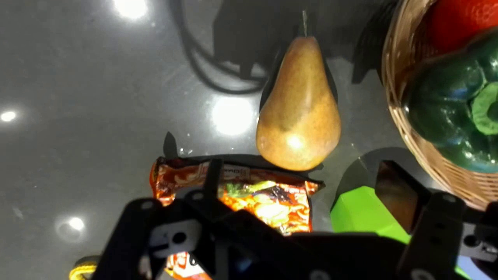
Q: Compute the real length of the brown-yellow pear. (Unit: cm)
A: ~8.3 centimetres.
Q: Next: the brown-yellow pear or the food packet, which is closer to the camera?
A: The brown-yellow pear.
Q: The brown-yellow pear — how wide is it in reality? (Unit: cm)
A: ~5.9 centimetres.
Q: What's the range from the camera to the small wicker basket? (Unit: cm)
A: ~22.1 centimetres.
